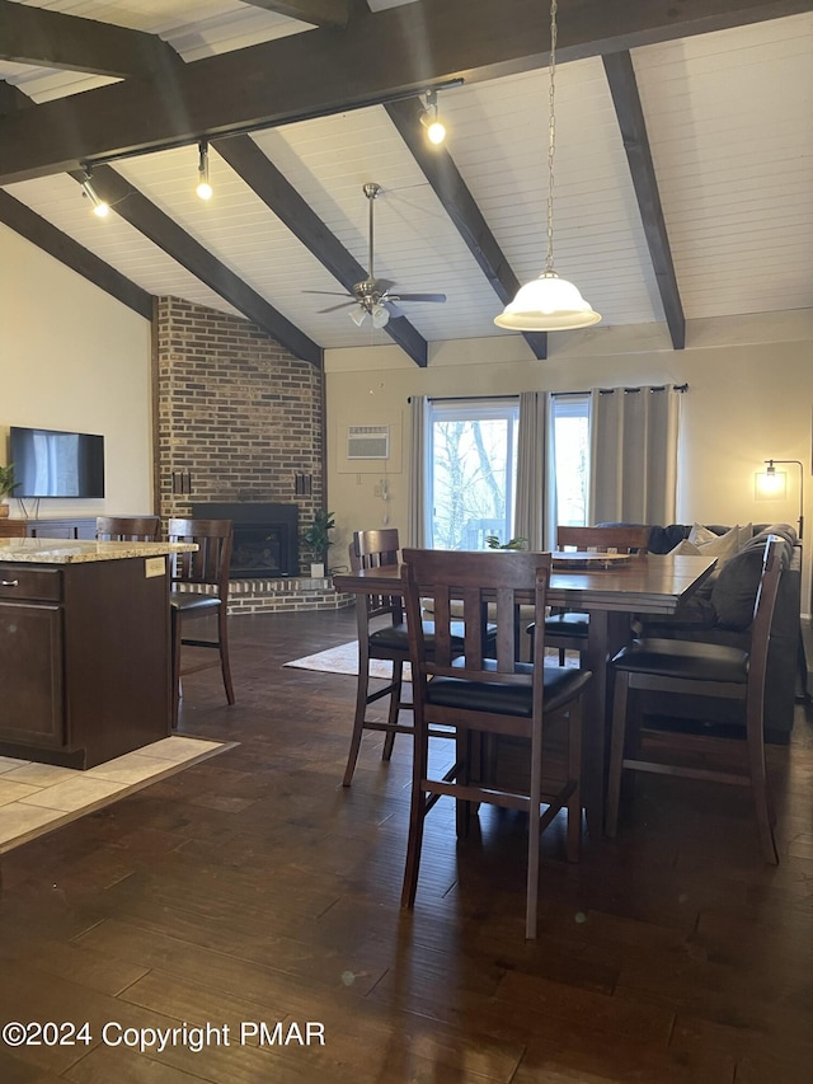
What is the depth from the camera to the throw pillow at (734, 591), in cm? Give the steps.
Edge pixels: (761, 541), (743, 631)
Physical size parallel to the image plane ≈ 41.5 cm
Size in the image = √((761 − 743)² + (631 − 541)²) = 92 px
Focal length ≈ 780 px
Depth = focal length × physical size / size in the image = 780 × 41.5 / 92 = 351.8 cm
